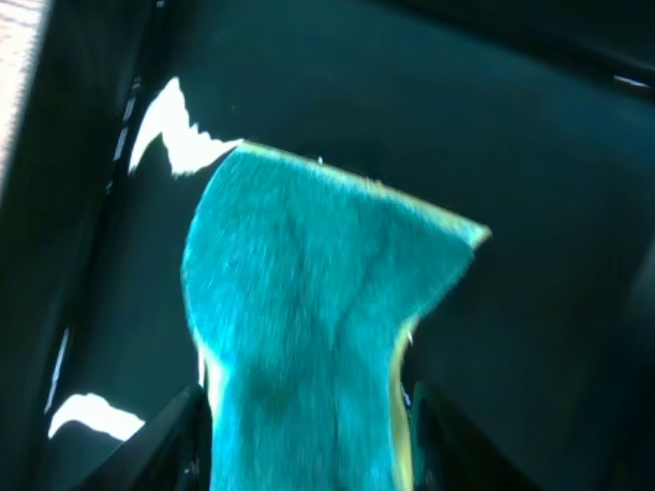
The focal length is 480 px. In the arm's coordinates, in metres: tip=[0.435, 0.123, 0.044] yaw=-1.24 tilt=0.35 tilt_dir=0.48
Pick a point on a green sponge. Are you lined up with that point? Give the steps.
Green sponge: pixel (326, 258)
Where the gripper would land: (317, 329)
Error right in the image ≈ 0.003 m
Error up in the image ≈ 0.027 m
Image right, in the arm's axes = (cos(yaw), sin(yaw)) = (cos(-1.24), sin(-1.24)) = (0.325, -0.946)
Image up, in the arm's axes = (-sin(yaw), cos(yaw)) = (0.946, 0.325)
Move = error right × image right + error up × image up = 0.003 × (0.325, -0.946) + 0.027 × (0.946, 0.325) = (0.027, 0.006) m
Goal = tip + move = (0.435, 0.123) + (0.027, 0.006) = (0.462, 0.129) m
Length of the move = √(0.027² + 0.006²) = 0.028 m
Lined up (within 0.02 m)? 0.028 ≥ 0.02, so no
